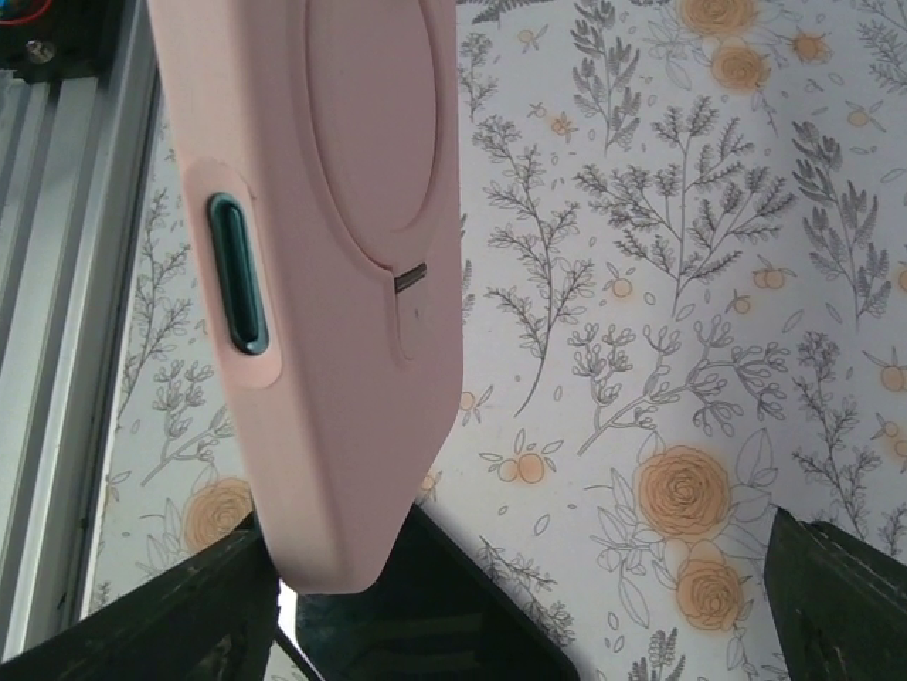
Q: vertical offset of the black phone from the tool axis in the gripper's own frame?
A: down 133 millimetres
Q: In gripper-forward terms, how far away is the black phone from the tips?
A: 99 millimetres
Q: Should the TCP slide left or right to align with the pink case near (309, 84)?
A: left
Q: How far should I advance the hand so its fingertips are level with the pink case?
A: 9 millimetres
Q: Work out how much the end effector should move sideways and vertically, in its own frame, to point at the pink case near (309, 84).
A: left 28 millimetres; up 69 millimetres
